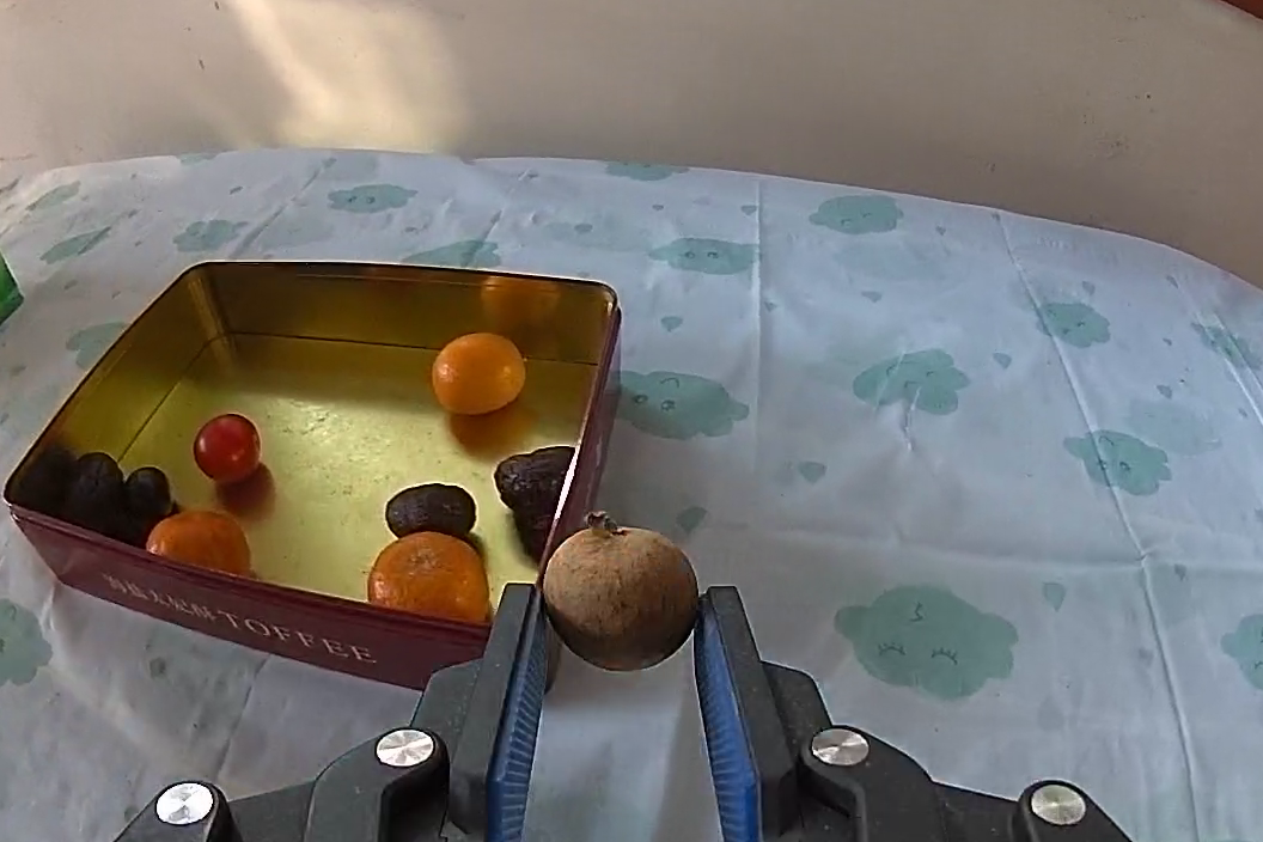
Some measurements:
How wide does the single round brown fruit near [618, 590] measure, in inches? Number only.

1.0

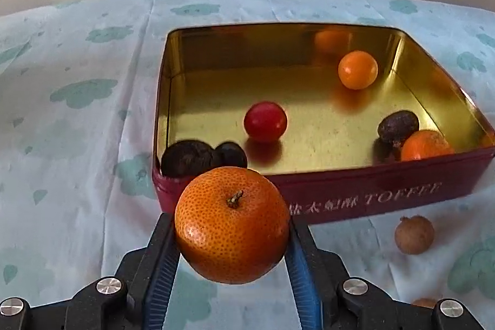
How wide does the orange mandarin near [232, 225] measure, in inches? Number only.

1.5

